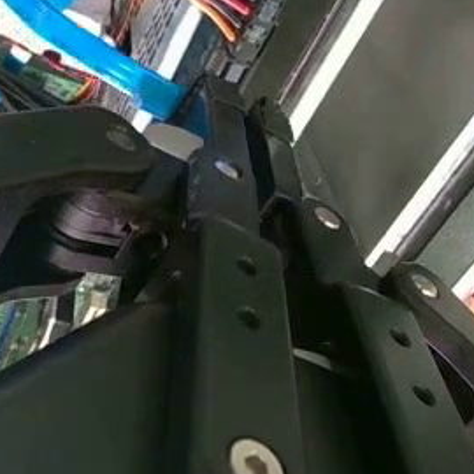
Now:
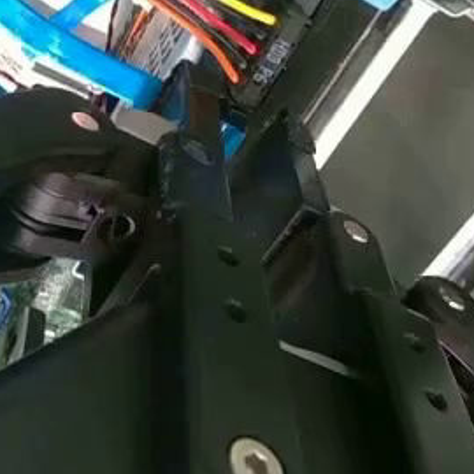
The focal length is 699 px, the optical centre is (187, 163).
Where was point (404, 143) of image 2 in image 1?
[394, 80]
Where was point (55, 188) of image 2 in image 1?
moved
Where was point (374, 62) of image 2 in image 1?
[356, 12]
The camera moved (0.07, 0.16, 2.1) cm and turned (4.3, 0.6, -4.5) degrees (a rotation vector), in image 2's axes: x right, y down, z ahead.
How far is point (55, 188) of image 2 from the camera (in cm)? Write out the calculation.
In image 1: it moved, so can't triangulate
Depth by eye ≈ 10.7 cm
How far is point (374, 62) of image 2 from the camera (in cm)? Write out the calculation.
In image 1: (356, 12)
Lens distortion: small
Without the rotation = (356, 12) rotated by (-4.3, -0.6, 4.5) degrees = (355, 80)
Disparity in x = 355 - 374 = -19 px
Pixels from centre = 355 - 187 = 168 px
Depth = (focal length × move right - pixels from centre × move ahead) / disparity = (699 × 0.07 - 168 × 2.1) / (-19) = (48.93 - 352.8) / (-19) = -303.87 / (-19) = 16.0 cm
